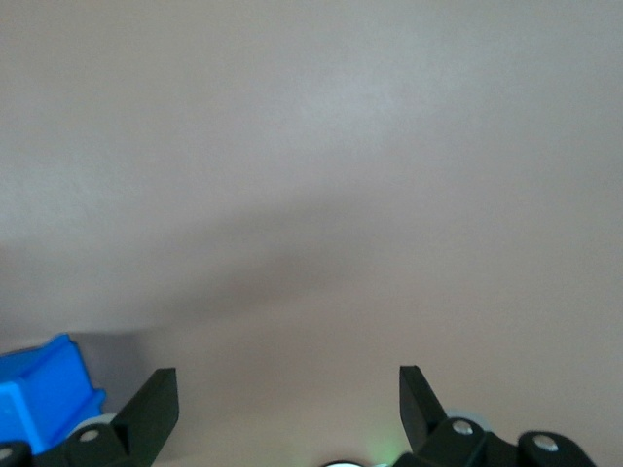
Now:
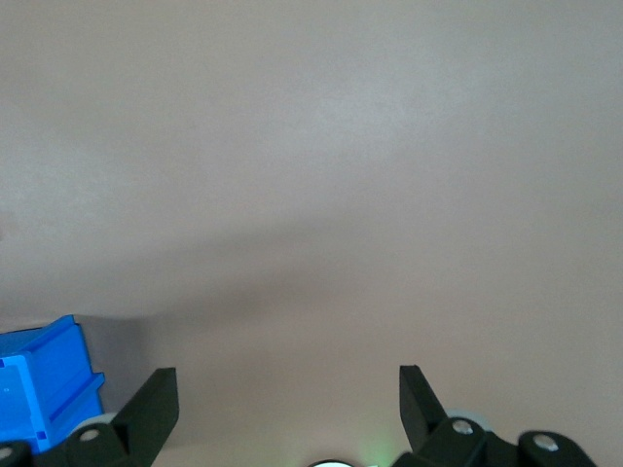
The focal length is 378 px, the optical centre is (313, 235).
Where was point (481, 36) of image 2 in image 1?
[471, 16]
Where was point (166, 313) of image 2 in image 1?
[163, 325]
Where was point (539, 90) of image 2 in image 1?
[535, 71]
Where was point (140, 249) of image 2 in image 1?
[130, 262]
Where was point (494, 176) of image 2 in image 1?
[492, 164]
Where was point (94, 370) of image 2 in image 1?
[94, 386]
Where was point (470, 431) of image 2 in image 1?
on the gripper
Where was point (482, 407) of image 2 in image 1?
[490, 400]
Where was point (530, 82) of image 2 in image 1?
[525, 62]
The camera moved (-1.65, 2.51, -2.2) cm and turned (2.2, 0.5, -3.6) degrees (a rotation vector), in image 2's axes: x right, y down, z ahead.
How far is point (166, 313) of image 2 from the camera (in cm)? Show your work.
Match in image 1: (163, 325)
Lens distortion: small
Without the rotation = (163, 325) rotated by (-2.2, -0.5, 3.6) degrees = (152, 331)
Shift in y = 331 - 313 = 18 px
Pixels from centre = 331 - 235 = 96 px
Depth = (focal length * move down - pixels from centre * move ahead) / shift = (378 * 2.51 - 96 * (-2.2)) / 18 = (948.78 - (-211.2)) / 18 = 1159.98 / 18 = 64.4 cm
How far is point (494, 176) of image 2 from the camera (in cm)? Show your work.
Match in image 1: (492, 164)
Lens distortion: small
Without the rotation = (492, 164) rotated by (-2.2, -0.5, 3.6) degrees = (491, 190)
Shift in y = 190 - 176 = 14 px
Pixels from centre = 190 - 235 = -45 px
Depth = (focal length * move down - pixels from centre * move ahead) / shift = (378 * 2.51 - (-45) * (-2.2)) / 14 = (948.78 - 99) / 14 = 849.78 / 14 = 60.7 cm
